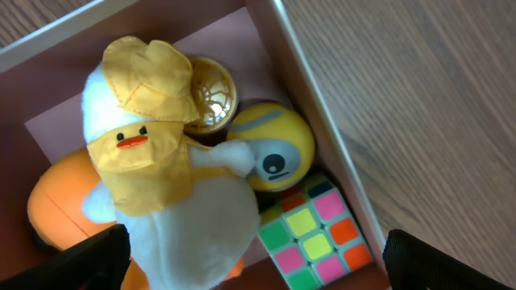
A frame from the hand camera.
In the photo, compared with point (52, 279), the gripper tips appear higher.
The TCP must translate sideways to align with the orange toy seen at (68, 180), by 107 millimetres to the left.
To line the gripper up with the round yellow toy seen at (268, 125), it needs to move 6 millimetres to the right.
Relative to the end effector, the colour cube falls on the right.
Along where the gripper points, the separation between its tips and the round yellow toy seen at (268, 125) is 74 millimetres.
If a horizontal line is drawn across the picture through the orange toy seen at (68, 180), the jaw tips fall below it.
